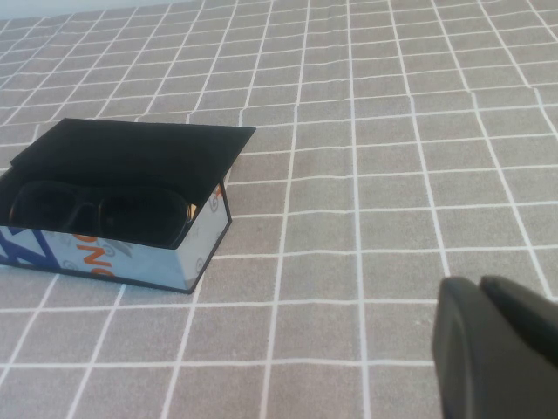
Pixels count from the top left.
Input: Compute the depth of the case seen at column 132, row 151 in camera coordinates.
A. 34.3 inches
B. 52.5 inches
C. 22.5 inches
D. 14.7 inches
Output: D
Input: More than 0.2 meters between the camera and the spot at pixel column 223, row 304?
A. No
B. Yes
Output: B
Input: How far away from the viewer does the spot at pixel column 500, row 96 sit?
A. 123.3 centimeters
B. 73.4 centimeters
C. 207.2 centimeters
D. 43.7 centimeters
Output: D
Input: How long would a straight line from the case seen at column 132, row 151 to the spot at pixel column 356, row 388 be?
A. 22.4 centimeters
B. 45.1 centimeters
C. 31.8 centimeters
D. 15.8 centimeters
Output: A
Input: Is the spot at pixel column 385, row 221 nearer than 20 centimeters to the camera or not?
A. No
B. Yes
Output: A
